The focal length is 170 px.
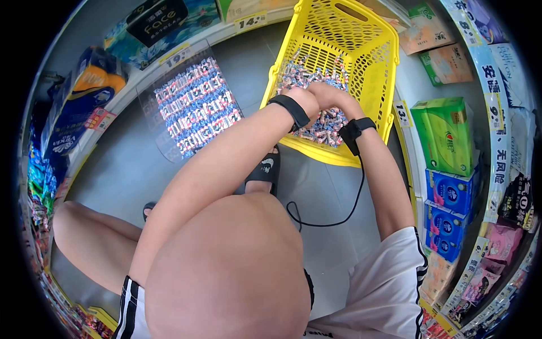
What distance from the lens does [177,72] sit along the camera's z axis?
41.5cm

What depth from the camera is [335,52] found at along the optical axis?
506 millimetres

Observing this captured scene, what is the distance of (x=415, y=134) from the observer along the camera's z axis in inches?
19.29

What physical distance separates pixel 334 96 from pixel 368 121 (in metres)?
0.090

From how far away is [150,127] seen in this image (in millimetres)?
429

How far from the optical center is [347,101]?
30.8 centimetres

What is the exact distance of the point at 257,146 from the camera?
0.204 m

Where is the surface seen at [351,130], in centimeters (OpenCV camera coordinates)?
(13.7, -8.9, 31.0)

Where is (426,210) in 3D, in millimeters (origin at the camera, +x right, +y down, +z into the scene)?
(654, 153, 563)

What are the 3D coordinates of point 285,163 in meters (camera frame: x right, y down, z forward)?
(0.014, -0.044, 0.583)

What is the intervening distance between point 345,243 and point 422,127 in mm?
601

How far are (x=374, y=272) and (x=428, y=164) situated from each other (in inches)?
22.36

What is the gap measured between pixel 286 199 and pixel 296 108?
0.422 metres

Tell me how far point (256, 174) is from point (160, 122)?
36.6 centimetres

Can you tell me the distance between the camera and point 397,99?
46.2 centimetres

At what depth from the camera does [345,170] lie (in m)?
0.627

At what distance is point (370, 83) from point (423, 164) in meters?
0.406

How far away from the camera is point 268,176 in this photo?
0.513 metres
